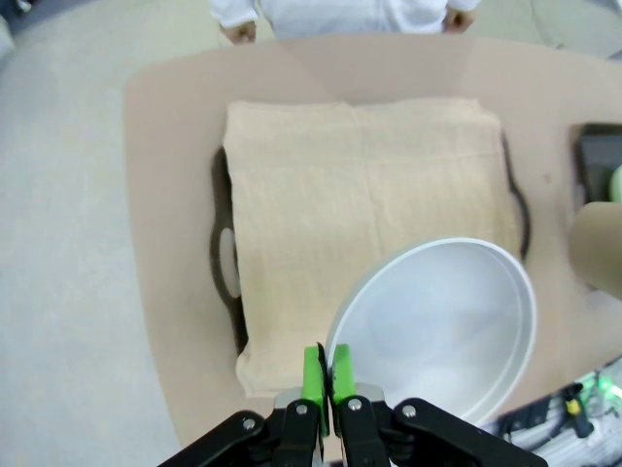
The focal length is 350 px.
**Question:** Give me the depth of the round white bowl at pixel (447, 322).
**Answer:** About 0.170 m

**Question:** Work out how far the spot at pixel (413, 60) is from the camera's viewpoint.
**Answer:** About 0.458 m

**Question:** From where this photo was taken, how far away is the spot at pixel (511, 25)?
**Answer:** About 1.275 m

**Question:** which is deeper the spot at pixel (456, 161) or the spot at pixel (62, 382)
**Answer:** The spot at pixel (62, 382)

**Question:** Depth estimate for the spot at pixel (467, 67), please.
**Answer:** About 0.475 m

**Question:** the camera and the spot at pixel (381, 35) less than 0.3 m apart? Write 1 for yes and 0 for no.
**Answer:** 0

